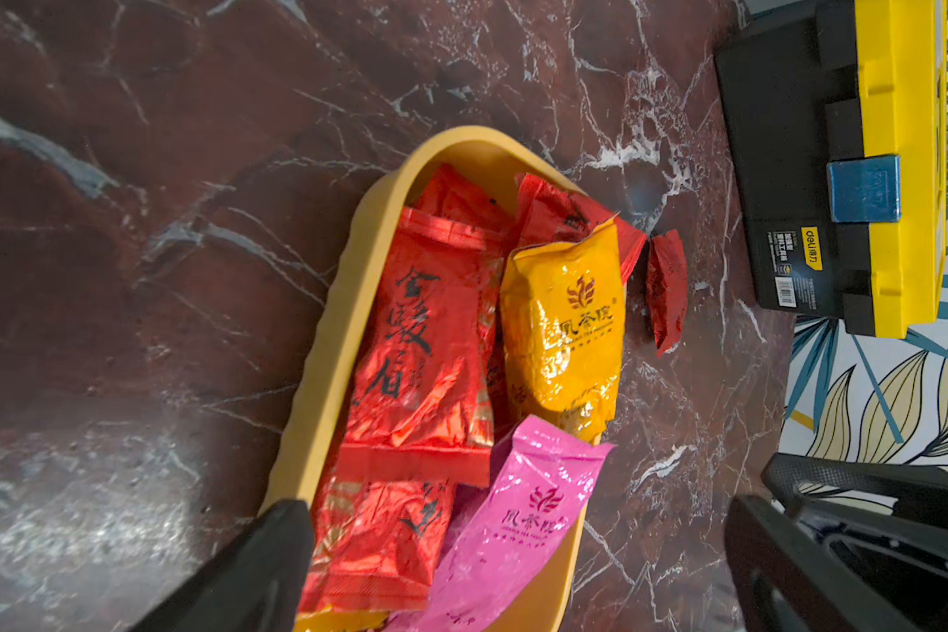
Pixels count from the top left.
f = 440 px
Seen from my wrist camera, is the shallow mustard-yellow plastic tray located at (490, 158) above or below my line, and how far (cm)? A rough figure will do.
4 centimetres up.
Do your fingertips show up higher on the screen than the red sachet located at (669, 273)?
No.
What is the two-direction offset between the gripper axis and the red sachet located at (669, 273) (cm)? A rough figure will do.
14 centimetres right, 10 centimetres down.
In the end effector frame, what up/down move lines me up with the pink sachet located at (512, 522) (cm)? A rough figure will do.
9 centimetres down.
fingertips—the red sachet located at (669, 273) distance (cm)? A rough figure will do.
33 centimetres.
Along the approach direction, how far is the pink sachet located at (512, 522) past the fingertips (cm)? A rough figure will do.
6 centimetres.
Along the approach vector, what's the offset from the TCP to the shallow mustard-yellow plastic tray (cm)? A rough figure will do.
14 centimetres.
